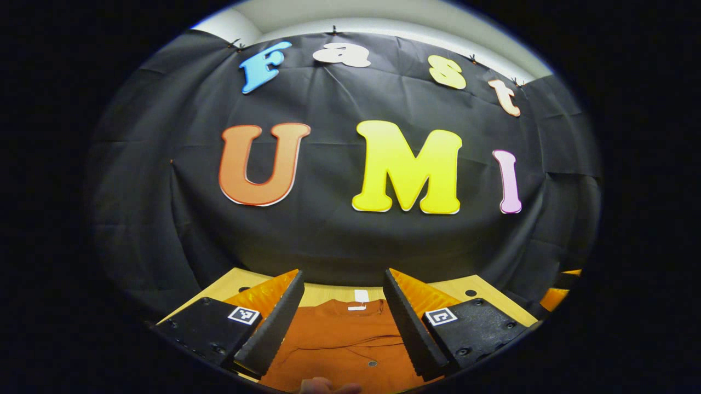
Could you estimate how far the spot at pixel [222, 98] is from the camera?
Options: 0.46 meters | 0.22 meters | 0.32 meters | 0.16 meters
0.46 meters
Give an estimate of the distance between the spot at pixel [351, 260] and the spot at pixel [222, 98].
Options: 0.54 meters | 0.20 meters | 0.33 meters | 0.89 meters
0.89 meters
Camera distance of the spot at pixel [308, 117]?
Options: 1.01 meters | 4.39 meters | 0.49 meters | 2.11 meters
0.49 meters
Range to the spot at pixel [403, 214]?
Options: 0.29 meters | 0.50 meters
0.50 meters
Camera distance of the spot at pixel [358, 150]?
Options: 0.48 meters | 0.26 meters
0.48 meters
